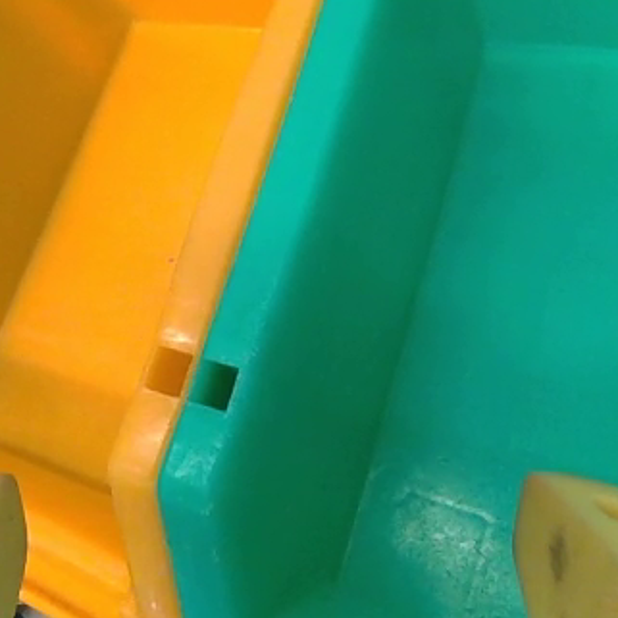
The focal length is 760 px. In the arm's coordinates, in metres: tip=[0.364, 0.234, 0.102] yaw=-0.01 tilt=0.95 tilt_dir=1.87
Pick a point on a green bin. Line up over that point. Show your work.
Green bin: at (574, 239)
Where the gripper would land: (422, 540)
Offset right in the picture ≈ 0.042 m
Offset up in the picture ≈ 0.064 m
Picture right, in the arm's axes = (cos(yaw), sin(yaw)) = (cos(-0.01), sin(-0.01)) = (1.000, -0.010)
Picture up, in the arm's axes = (-sin(yaw), cos(yaw)) = (0.010, 1.000)
Move = offset right · picture right + offset up · picture up = 0.042 · (1.000, -0.010) + 0.064 · (0.010, 1.000) = (0.043, 0.064) m
Target = tip + move = (0.364, 0.234) + (0.043, 0.064) = (0.407, 0.298) m
Distance to move = √(0.043² + 0.064²) = 0.077 m
Lined up to begin with (within 0.02 m)? 0.077 ≥ 0.02, so no
